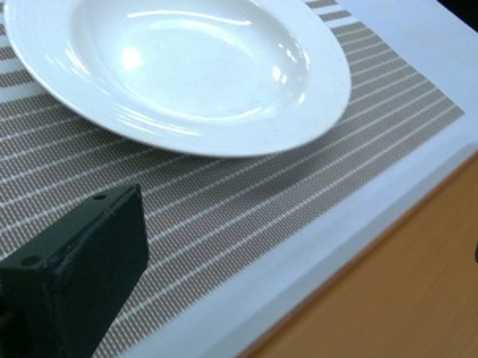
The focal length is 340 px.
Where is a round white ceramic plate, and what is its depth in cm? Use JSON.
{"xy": [209, 76], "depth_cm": 24.5}
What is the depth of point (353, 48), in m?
0.347
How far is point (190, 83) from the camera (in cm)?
23.5
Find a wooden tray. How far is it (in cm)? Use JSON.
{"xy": [412, 317], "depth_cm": 19.0}
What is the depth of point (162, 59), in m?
0.240
